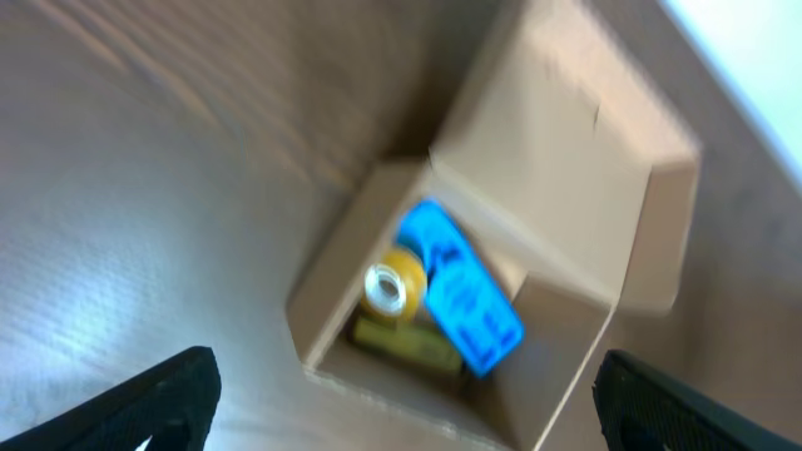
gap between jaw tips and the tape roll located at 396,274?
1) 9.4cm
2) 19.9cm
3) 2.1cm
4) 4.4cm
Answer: 2) 19.9cm
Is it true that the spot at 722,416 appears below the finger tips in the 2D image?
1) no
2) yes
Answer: 2) yes
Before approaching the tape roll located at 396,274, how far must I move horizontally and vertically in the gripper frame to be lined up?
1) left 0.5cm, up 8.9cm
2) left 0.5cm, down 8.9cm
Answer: 2) left 0.5cm, down 8.9cm
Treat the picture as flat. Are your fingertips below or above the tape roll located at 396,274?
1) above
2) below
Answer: 2) below
